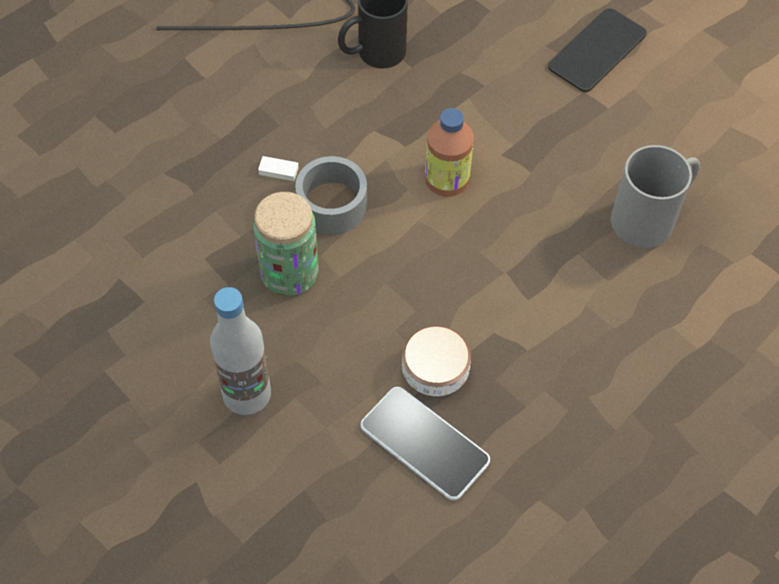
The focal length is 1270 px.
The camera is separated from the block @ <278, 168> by 1.73 m.
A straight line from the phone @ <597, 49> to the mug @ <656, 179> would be 0.27 m long.
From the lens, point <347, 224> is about 1.68 m away.
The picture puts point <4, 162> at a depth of 1.75 m.
